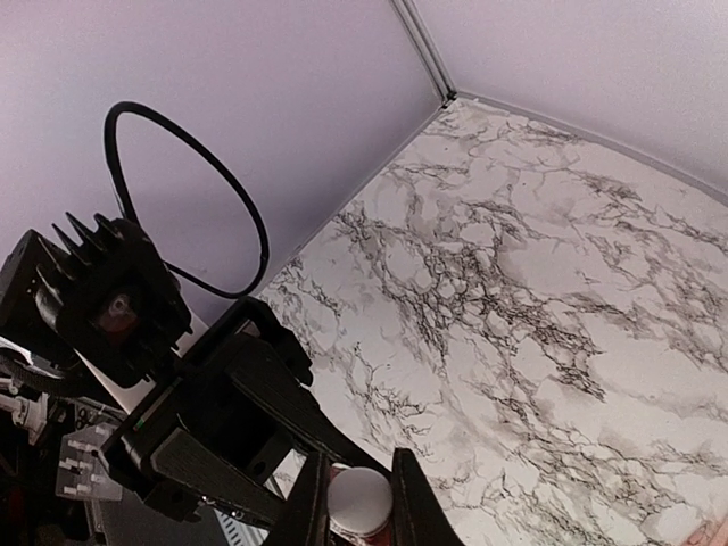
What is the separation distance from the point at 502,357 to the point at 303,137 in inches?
20.00

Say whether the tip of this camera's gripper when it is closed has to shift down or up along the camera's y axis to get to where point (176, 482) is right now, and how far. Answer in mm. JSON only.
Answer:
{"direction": "down", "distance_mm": 26}

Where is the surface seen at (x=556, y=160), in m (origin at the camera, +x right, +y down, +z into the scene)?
(0.314, -0.169, 0.538)

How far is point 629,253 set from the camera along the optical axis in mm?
411

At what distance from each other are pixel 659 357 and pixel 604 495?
0.526ft

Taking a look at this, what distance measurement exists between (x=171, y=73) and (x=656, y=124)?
0.73 meters

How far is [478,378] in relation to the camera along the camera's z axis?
0.44m

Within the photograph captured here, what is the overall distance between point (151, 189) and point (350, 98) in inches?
15.74

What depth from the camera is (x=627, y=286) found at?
0.40 metres

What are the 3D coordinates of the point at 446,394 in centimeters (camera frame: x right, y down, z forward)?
(11.2, 15.0, 45.3)

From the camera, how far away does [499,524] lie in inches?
13.31

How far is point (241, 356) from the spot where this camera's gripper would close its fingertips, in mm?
75

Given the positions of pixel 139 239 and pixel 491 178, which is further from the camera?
pixel 491 178

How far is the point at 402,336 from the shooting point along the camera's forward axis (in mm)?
531

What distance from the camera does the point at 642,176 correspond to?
0.45 metres

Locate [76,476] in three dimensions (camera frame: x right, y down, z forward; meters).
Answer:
(-0.667, 0.495, 0.689)

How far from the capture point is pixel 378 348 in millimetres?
539

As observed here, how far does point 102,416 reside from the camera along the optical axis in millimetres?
716

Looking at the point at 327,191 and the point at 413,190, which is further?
the point at 327,191

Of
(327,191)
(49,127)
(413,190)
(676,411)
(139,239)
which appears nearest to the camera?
(139,239)

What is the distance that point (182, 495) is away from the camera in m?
0.14

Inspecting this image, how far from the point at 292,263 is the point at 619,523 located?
65.1 centimetres

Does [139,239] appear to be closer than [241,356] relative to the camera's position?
Yes

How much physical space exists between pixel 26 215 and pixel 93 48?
11.26 inches

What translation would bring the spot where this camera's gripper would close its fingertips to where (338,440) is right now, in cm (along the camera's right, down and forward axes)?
(-0.7, 0.7, 3.4)

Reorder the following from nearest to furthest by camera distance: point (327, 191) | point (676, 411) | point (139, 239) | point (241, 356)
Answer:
point (139, 239) → point (241, 356) → point (676, 411) → point (327, 191)

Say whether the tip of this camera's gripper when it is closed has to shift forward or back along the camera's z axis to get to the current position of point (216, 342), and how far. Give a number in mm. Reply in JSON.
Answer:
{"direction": "forward", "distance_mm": 71}
